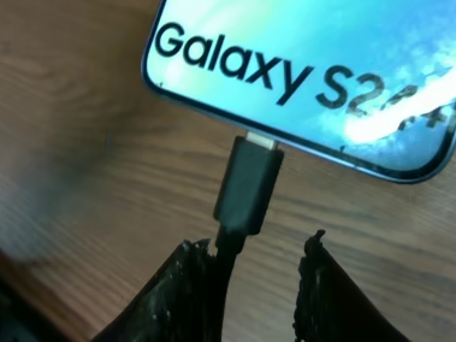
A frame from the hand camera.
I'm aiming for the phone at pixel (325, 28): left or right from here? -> right
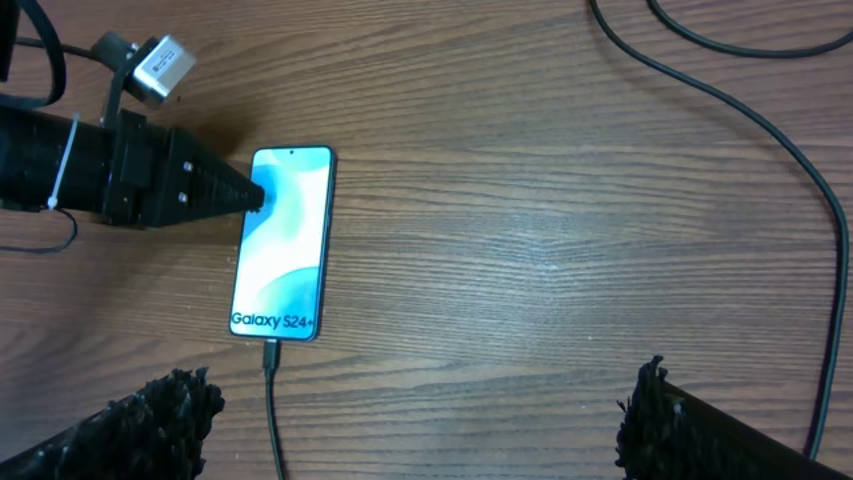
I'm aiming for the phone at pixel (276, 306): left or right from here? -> left
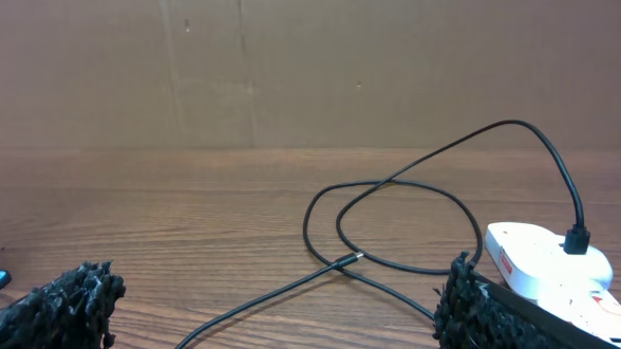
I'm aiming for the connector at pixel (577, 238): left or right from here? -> right
